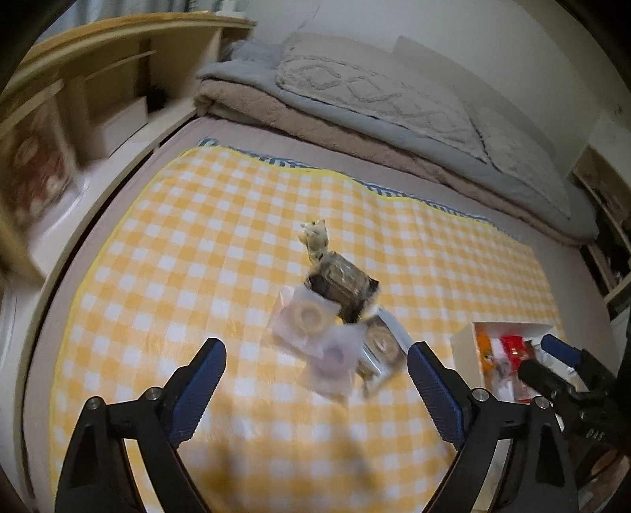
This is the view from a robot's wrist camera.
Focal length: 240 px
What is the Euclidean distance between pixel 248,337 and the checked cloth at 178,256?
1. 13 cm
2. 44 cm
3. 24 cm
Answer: 1
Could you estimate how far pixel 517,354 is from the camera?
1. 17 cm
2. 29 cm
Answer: 2
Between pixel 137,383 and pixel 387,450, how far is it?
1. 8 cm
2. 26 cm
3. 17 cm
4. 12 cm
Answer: 2
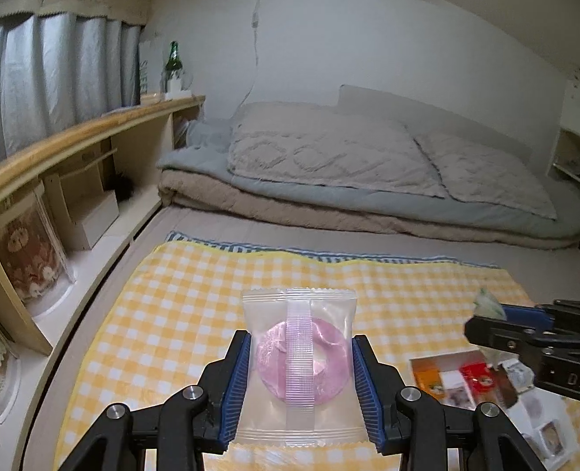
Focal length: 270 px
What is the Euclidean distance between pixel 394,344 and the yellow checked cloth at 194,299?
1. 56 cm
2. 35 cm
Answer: 2
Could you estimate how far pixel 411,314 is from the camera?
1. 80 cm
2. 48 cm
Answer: 2
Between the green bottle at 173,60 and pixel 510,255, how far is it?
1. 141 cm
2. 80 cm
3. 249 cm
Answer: 1
